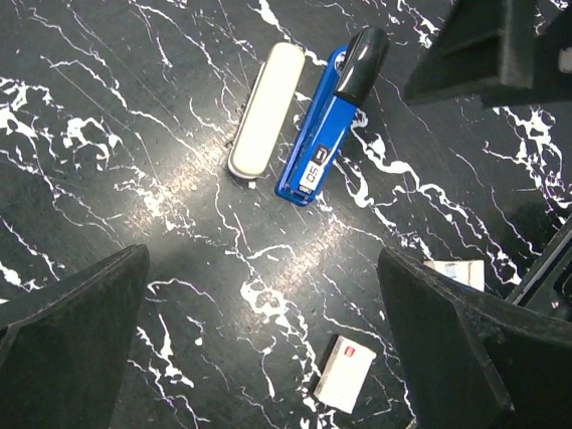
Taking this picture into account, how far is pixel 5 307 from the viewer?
86 mm

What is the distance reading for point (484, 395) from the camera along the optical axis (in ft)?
0.257

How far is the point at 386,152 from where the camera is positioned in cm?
37.0

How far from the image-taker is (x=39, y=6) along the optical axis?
0.297 meters

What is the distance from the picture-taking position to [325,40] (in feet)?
1.178

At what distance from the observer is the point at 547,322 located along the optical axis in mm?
81

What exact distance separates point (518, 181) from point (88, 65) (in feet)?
1.366

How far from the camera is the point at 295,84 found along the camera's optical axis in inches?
11.77

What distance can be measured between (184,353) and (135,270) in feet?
0.675

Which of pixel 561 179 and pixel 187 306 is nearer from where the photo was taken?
pixel 187 306

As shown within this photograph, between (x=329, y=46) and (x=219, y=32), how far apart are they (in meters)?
0.100

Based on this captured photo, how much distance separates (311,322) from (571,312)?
0.284 m

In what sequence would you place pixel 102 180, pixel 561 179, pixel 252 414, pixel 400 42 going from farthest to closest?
pixel 561 179, pixel 400 42, pixel 252 414, pixel 102 180

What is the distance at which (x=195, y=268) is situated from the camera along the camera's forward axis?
0.321 metres

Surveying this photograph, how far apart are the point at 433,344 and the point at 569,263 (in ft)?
1.339

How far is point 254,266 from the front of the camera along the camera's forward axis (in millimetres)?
334

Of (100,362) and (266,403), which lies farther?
(266,403)

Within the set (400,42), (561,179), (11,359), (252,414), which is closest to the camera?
(11,359)

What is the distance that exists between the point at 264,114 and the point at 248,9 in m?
0.116

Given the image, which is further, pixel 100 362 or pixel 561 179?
pixel 561 179

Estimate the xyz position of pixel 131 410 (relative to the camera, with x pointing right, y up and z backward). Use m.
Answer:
(-0.121, -0.154, -0.303)

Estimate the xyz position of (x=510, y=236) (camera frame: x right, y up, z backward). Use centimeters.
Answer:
(22.4, -2.2, -40.2)

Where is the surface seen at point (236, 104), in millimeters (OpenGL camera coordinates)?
(-42, 94, -335)
